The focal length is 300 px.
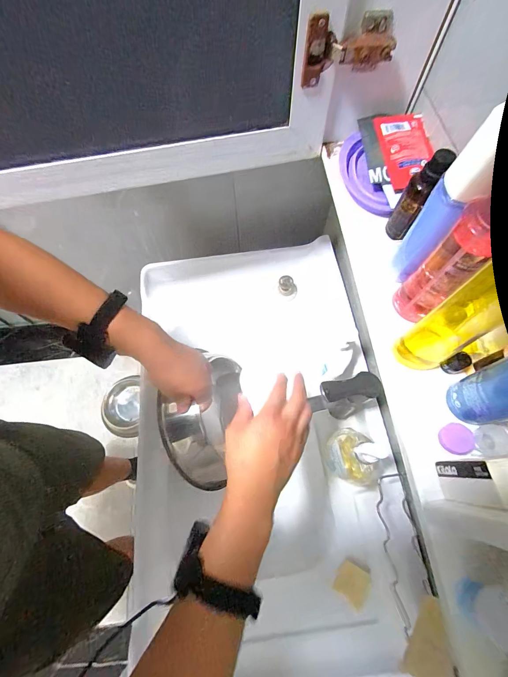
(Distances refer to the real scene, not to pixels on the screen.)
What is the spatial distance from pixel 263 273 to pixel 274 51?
0.454 m

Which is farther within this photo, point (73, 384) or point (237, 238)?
point (73, 384)

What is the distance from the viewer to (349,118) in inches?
15.68

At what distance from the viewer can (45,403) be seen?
1387 millimetres

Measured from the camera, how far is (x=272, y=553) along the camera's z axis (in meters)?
0.557

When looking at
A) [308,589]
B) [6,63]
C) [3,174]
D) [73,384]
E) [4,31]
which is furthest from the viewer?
[73,384]

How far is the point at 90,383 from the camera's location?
138.2 cm

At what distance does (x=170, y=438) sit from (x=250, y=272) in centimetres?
42.4

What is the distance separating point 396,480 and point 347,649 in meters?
0.262

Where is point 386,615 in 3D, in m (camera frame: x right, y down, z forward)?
(0.216, 0.452, 0.494)

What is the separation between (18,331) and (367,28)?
5.632 feet

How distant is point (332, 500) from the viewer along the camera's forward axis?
58.2 cm

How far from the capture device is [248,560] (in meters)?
0.302

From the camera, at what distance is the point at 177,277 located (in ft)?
2.465

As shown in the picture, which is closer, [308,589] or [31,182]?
[31,182]

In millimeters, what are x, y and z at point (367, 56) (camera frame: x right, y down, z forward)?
(118, -292, 312)

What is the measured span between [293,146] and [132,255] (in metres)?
0.560

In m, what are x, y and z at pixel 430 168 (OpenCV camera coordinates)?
(0.164, -0.158, 0.280)

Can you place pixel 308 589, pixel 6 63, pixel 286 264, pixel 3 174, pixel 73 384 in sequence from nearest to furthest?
pixel 6 63
pixel 3 174
pixel 308 589
pixel 286 264
pixel 73 384

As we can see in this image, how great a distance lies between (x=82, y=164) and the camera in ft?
1.202

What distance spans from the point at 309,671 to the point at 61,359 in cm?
146.6

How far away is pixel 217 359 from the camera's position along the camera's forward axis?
0.619 meters
